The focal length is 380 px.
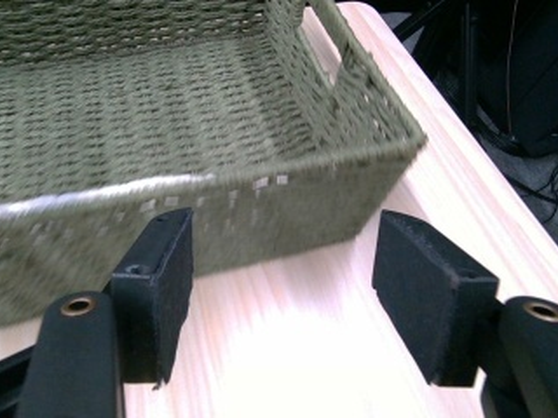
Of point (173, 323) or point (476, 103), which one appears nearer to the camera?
point (173, 323)

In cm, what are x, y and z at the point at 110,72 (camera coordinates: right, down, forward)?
(-16.7, -13.6, 36.2)

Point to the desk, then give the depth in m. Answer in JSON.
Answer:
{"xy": [297, 366], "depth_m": 0.246}

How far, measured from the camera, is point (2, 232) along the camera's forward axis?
152 millimetres

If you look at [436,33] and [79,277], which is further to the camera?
[436,33]

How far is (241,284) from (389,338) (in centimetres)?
10.7

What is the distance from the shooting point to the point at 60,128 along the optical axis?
32.1 cm

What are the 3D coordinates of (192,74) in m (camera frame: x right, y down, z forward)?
(-0.087, -0.135, 0.373)

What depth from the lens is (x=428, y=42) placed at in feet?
4.232

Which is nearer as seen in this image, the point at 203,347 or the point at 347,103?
the point at 203,347

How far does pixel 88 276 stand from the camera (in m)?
0.206

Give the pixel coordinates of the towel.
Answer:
[70,199]

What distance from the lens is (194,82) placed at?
14.47 inches

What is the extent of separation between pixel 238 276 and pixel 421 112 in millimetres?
249

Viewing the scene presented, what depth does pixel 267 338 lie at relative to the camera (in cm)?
25.3

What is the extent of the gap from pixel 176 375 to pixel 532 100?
130.1 cm

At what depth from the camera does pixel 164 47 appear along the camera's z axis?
389 mm

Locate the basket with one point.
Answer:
[142,216]

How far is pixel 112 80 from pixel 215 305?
9.68 inches

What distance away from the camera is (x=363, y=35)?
44.2 cm
